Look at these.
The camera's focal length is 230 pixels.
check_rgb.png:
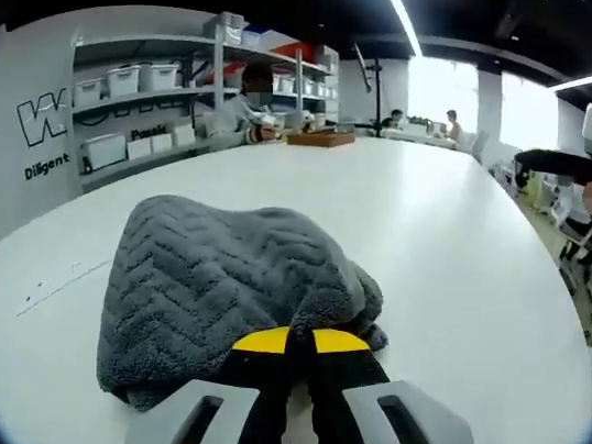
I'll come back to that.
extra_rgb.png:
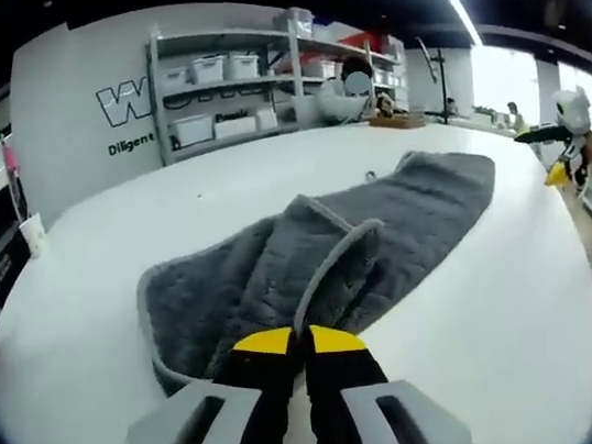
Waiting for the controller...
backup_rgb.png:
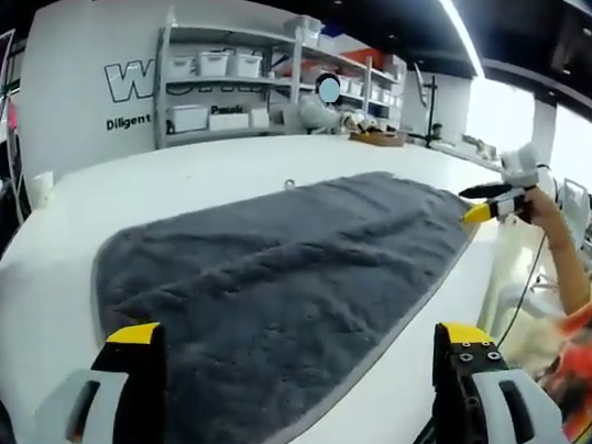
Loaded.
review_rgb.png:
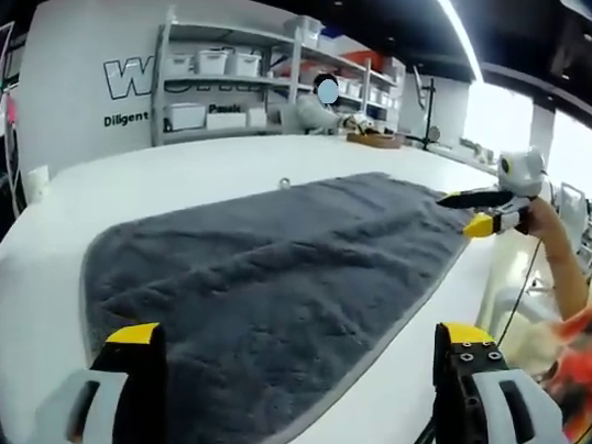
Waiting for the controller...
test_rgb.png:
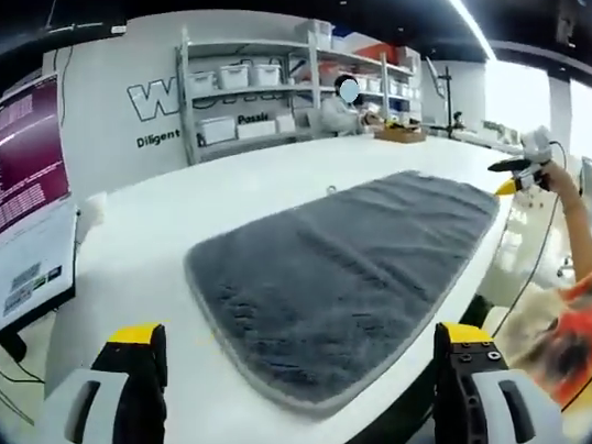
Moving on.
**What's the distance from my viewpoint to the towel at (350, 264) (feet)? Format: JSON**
{"result_ft": 1.0}

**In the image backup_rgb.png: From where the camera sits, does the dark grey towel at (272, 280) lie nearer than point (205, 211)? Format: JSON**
{"result": true}

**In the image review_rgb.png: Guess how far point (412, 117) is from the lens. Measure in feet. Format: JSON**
{"result_ft": 15.6}

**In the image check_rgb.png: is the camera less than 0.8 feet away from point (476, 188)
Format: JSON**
{"result": false}

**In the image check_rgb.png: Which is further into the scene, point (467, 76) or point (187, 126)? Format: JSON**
{"result": "point (467, 76)"}

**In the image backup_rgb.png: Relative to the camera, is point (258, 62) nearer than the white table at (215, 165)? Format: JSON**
{"result": false}

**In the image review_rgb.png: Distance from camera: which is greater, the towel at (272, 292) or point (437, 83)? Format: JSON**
{"result": "point (437, 83)"}

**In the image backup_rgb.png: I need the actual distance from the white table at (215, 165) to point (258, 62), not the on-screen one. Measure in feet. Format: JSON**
{"result_ft": 6.9}

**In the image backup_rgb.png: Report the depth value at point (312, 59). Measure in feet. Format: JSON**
{"result_ft": 9.7}

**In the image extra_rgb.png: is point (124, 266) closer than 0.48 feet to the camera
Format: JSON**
{"result": false}

